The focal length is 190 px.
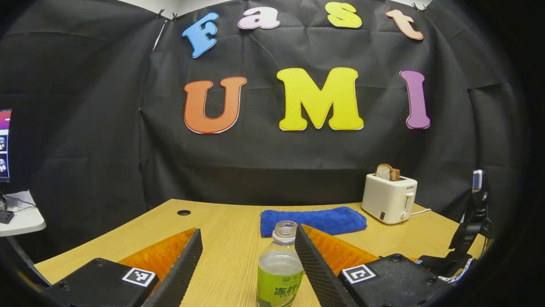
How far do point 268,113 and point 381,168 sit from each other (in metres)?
0.49

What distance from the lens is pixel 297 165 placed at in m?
0.70

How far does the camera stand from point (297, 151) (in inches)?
27.68

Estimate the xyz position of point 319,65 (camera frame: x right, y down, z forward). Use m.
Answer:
(0.210, -0.413, 0.688)

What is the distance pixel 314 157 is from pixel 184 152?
1.786ft

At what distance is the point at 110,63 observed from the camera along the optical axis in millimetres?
545

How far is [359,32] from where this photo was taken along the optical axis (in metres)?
0.65

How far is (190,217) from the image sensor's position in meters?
0.56

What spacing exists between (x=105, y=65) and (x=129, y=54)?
0.18 m

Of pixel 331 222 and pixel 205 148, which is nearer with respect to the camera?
pixel 331 222

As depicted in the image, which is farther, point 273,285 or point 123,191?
point 123,191

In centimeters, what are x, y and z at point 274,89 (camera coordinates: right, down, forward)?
(1.5, -29.2, 72.1)

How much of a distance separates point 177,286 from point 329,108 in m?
0.73

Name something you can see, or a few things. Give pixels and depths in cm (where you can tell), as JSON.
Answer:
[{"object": "white toaster", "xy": [388, 198], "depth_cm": 48.8}, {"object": "folded blue towel", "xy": [312, 220], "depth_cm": 53.1}, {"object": "wooden table", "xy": [223, 232], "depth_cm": 47.8}, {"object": "uncapped water bottle", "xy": [279, 276]}]

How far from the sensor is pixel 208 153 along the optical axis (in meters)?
0.74

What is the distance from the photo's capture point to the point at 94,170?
516 millimetres

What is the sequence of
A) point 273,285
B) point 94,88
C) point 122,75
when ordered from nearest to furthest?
point 273,285, point 94,88, point 122,75

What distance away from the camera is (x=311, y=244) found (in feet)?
0.38
